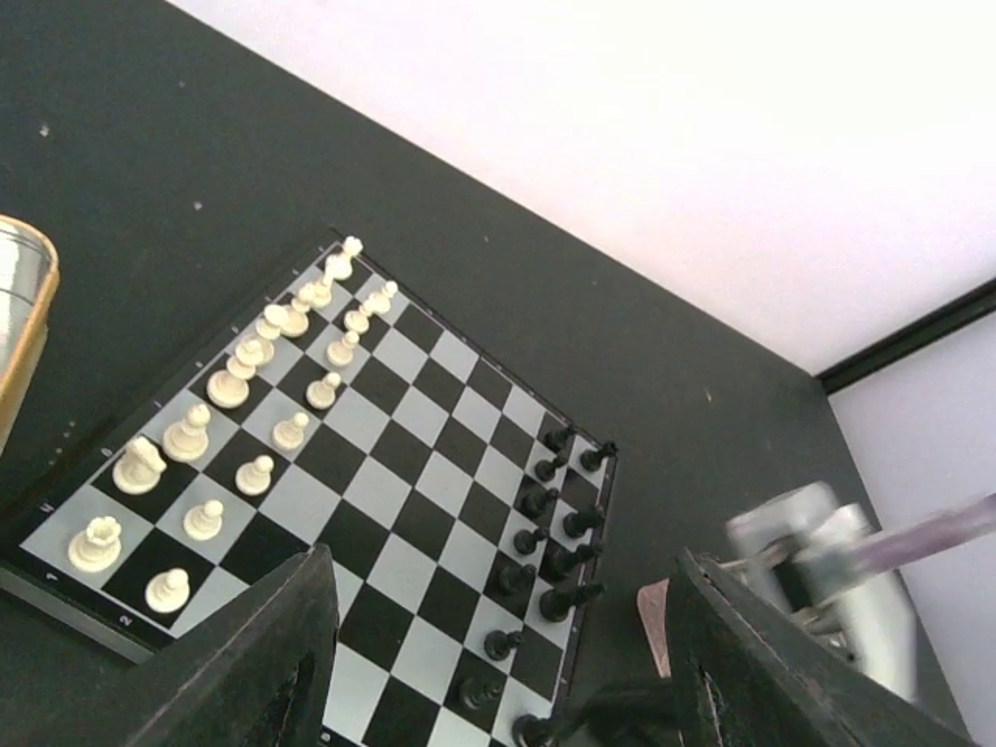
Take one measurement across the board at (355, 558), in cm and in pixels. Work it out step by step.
Physical span ≈ 26.0 cm
Edges: (155, 394), (545, 713)
Span in the image = sqrt((545 - 155)^2 + (713 - 394)^2) = 504 px
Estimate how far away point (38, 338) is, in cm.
25.8
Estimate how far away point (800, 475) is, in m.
0.697
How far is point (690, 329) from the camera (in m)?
0.721
